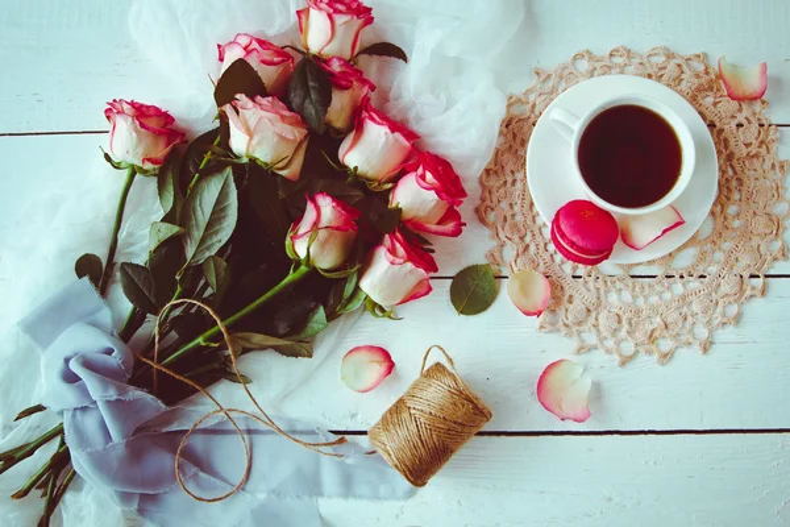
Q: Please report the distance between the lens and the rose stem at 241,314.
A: About 749 mm
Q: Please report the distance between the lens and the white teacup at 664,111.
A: About 764 mm
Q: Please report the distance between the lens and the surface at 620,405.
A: About 798 mm
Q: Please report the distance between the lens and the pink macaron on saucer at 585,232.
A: About 751 mm
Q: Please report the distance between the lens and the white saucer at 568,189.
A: About 787 mm
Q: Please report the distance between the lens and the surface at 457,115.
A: About 783 mm
